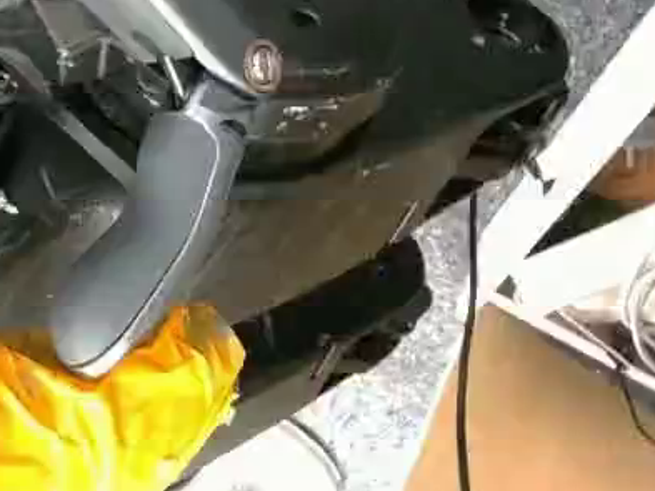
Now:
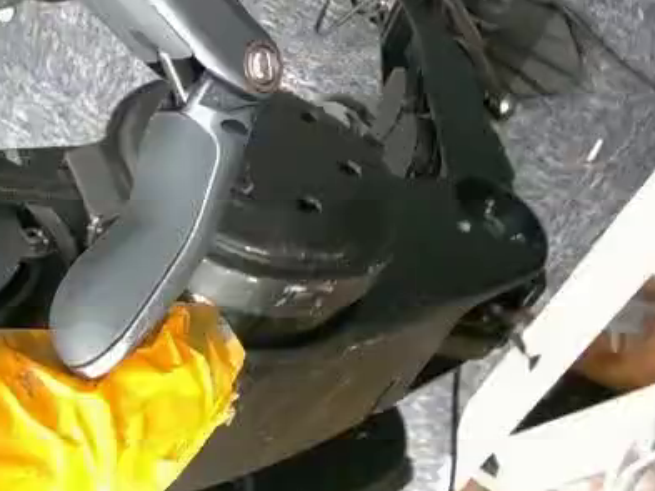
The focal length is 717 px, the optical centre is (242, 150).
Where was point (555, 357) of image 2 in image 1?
[570, 179]
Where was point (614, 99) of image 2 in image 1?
out of view
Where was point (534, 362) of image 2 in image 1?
[548, 186]
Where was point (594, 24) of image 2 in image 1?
out of view
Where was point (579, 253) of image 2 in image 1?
[593, 73]
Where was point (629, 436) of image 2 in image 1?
[643, 250]
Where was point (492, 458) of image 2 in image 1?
[508, 280]
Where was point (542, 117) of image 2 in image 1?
out of view
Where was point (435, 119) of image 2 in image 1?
out of view
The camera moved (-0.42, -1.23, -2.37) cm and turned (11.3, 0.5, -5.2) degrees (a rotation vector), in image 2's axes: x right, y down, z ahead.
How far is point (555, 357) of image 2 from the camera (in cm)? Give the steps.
Same point in image 1: (570, 179)
Lens distortion: small
Corrected for the turn = (570, 179) rotated by (-11.3, -0.5, 5.2) degrees = (562, 354)
Parallax in x = 562 - 555 = 7 px, too small to triangulate
Depth: about 66.1 cm
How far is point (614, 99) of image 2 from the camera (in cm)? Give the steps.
Same point in image 1: out of view, so can't triangulate
Depth: about 66.1 cm
